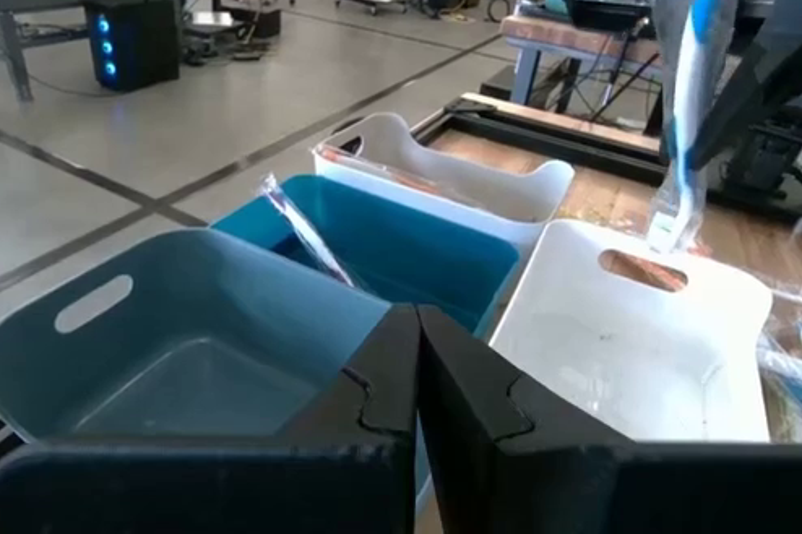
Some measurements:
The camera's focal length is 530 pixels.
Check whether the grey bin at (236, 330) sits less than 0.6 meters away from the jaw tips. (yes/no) Yes.
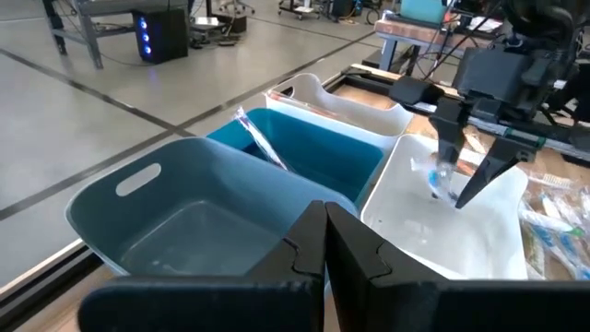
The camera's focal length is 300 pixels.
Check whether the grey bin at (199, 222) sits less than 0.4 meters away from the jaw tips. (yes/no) Yes.
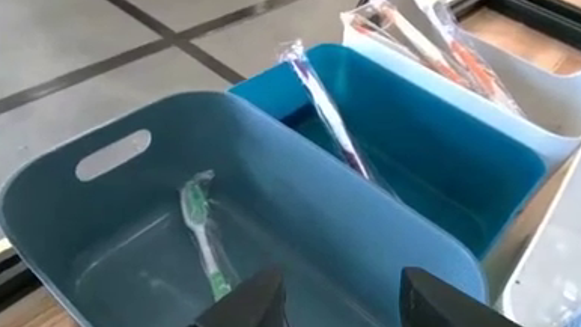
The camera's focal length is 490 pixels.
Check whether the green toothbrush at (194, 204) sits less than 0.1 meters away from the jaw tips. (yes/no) No.
